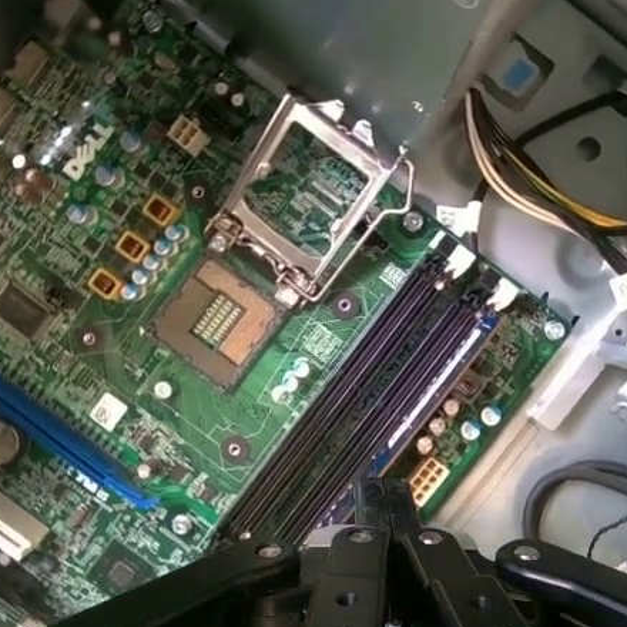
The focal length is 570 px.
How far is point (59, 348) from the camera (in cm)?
23.0
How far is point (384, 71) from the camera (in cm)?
15.2
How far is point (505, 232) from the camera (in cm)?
23.6
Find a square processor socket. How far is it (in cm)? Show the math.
Pixel: (218, 322)
Opposite edges: (180, 292), (257, 353)
Apparent size = √((257 − 180)² + (353 − 292)²) = 98 px
Physical size ≈ 4.0 cm
Distance from the camera = focal length × physical size / apparent size = 570 × 4.0 / 98 = 23.3 cm
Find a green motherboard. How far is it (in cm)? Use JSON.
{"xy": [84, 284], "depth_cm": 22.8}
